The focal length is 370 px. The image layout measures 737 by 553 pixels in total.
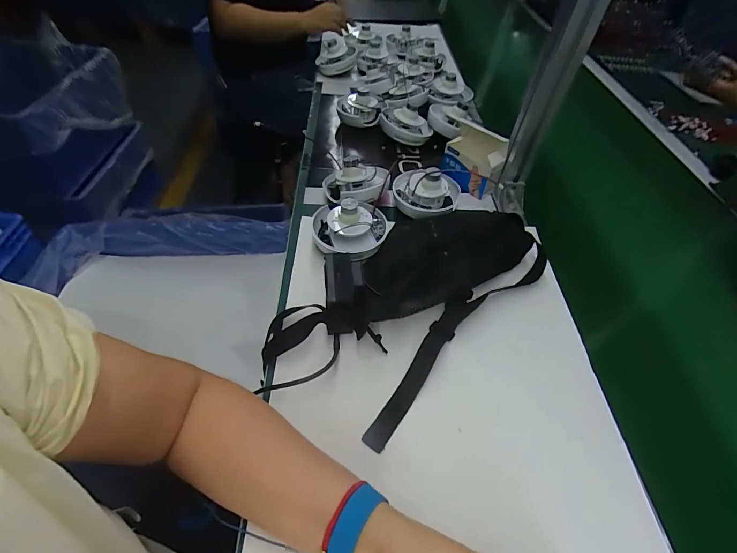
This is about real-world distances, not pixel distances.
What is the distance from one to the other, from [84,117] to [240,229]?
729mm

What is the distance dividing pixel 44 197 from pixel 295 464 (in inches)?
48.59

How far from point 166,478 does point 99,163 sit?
1192 mm

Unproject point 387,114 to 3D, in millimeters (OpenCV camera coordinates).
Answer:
(35, -299, 690)

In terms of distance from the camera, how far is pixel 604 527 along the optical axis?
35.0cm

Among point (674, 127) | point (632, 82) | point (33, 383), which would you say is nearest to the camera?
point (33, 383)

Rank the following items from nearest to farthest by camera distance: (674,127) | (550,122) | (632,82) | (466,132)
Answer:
(550,122), (466,132), (674,127), (632,82)

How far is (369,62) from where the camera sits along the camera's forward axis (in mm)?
813

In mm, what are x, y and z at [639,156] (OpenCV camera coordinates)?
(431, -191, 593)

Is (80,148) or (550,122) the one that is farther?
(80,148)

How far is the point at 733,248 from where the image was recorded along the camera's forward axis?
0.653m

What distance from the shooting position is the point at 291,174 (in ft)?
4.108

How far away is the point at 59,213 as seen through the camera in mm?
1108

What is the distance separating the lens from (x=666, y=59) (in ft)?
3.607

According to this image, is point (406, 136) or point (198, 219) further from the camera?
point (198, 219)

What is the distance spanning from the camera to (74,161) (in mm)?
1096

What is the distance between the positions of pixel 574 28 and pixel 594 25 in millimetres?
24

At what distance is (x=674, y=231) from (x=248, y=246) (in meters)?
0.823

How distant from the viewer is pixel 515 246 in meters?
0.495

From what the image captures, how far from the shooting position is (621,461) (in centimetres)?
37.1

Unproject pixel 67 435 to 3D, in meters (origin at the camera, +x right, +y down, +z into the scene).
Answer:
(-0.178, 0.094, 0.221)

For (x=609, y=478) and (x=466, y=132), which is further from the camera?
(x=466, y=132)
